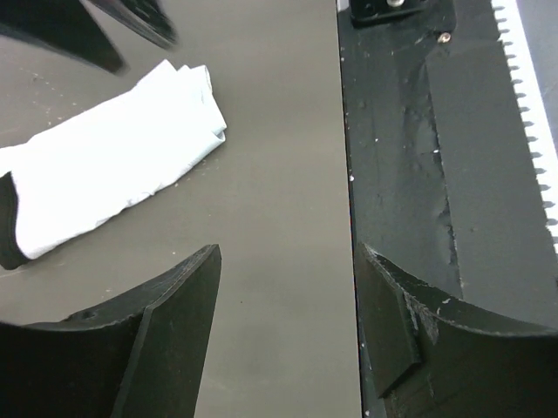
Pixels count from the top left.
the point at (466, 300) vs the point at (148, 63) closest: The point at (466, 300).
the point at (54, 263) depth (from camera): 275 millimeters.
distance the point at (36, 235) to the point at (4, 258): 30 millimeters.
